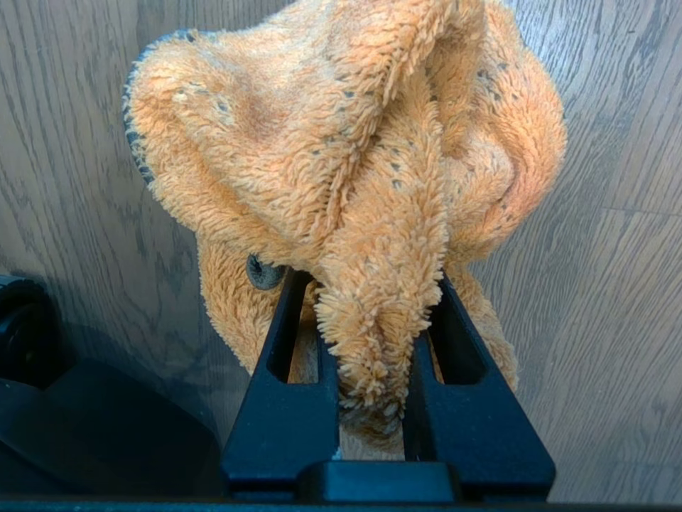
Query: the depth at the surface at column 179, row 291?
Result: Its depth is about 46.4 centimeters.
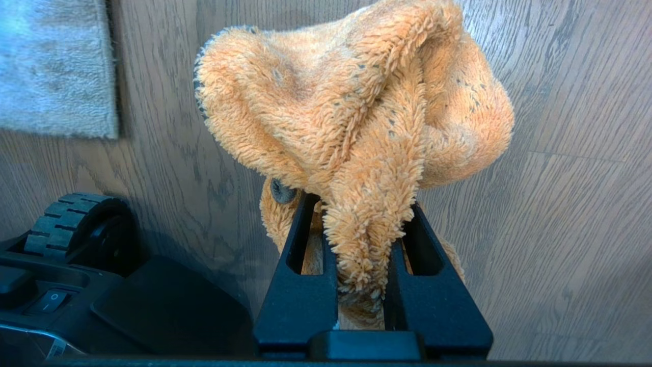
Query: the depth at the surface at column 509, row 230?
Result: Its depth is about 45.3 centimeters.
